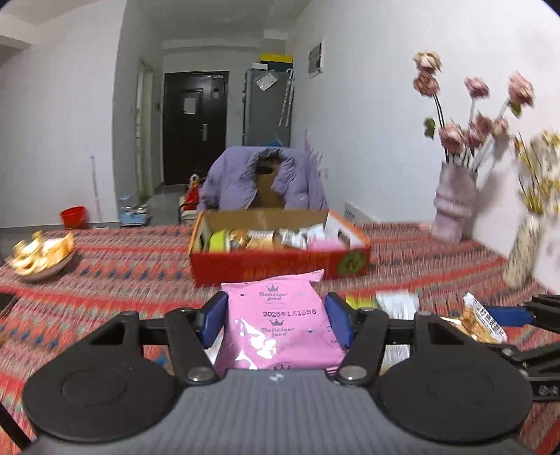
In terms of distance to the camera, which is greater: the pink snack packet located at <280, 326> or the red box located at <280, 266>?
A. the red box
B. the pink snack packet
A
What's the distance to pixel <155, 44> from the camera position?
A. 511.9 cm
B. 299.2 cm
B
